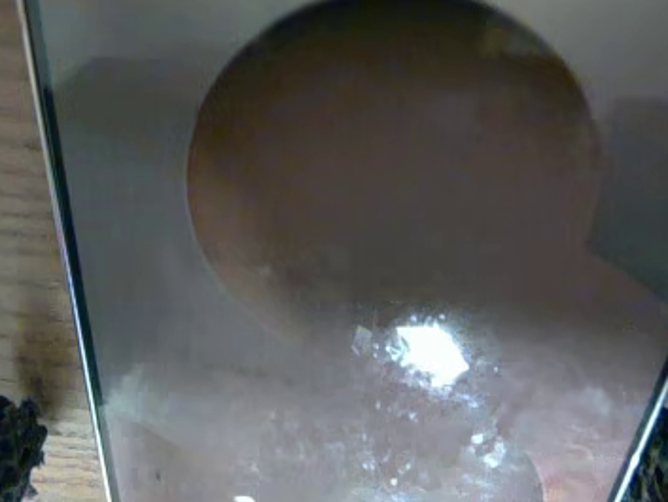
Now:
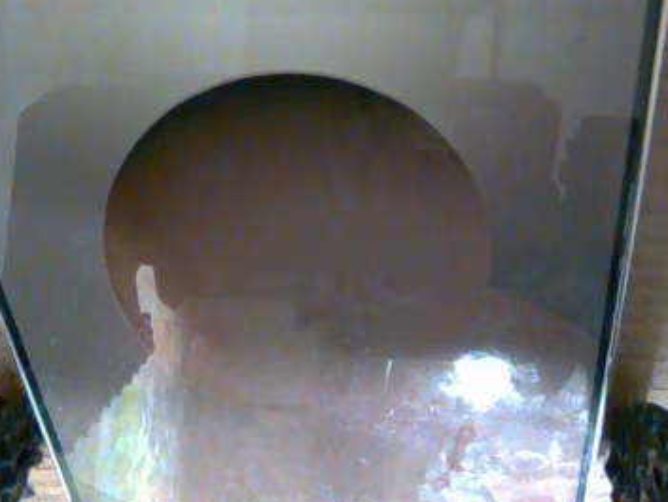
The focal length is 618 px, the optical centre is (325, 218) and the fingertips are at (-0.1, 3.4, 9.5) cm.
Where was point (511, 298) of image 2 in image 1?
[604, 261]
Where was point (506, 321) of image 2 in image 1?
[592, 286]
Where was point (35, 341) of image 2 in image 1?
[95, 268]
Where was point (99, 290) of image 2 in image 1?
[174, 213]
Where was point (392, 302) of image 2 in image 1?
[477, 252]
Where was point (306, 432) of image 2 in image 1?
[359, 381]
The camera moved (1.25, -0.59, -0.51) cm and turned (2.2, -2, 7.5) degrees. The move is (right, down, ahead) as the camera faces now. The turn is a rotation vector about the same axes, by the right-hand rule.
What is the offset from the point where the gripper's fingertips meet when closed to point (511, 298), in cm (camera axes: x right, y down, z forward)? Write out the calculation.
Match in image 1: (604, 261)
Lens distortion: small
With the camera's turn undone = (604, 261) rotated by (-2.2, 2, -7.5) degrees = (636, 247)
Shift in x = 636 - 511 = 125 px
Pixels from centre = 636 - 325 = 311 px
Depth = (focal length × move right - pixels from centre × move ahead) / shift = (618 × 1.25 - 311 × (-0.51)) / 125 = (772.5 - (-158.61)) / 125 = 931.11 / 125 = 7.4 cm
Right of the camera = (x - centre x) × depth / focal length = (511 - 325) × 7.4 / 618 = 2.2 cm
Down from the camera = (y - centre y) × depth / focal length = (298 - 218) × 7.4 / 618 = 1.0 cm
From the fingertips = (right, down, depth) - fingertips = (2.2, 1.0, 7.4) - (-0.1, 3.4, 9.5) = (2.3, -2.4, -2.1) cm
If I closed now, would that point be between the fingertips? no
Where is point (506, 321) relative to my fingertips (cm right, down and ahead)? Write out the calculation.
Match in image 1: (592, 286)
Lens distortion: small
With the camera's turn undone = (592, 286) rotated by (-2.2, 2, -7.5) degrees = (627, 274)
Shift in x = 627 - 506 = 121 px
Pixels from centre = 627 - 325 = 302 px
Depth = (focal length × move right - pixels from centre × move ahead) / shift = (618 × 1.25 - 302 × (-0.51)) / 121 = (772.5 - (-154.02)) / 121 = 926.52 / 121 = 7.7 cm
Right of the camera = (x - centre x) × depth / focal length = (506 - 325) × 7.7 / 618 = 2.3 cm
Down from the camera = (y - centre y) × depth / focal length = (321 - 218) × 7.7 / 618 = 1.3 cm
From the fingertips = (right, down, depth) - fingertips = (2.3, 1.3, 7.7) - (-0.1, 3.4, 9.5) = (2.4, -2.1, -1.8) cm
If I closed now, would that point be between the fingertips? no
